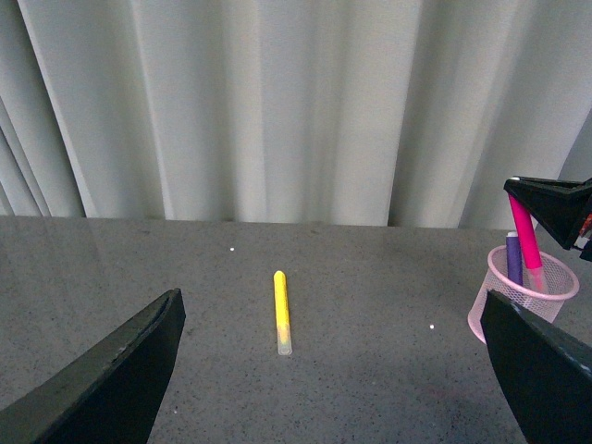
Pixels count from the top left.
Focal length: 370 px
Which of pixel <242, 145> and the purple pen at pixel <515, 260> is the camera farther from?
Pixel <242, 145>.
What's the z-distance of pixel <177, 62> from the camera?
Around 20.0 in.
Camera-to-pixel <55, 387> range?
Around 2.5 in.
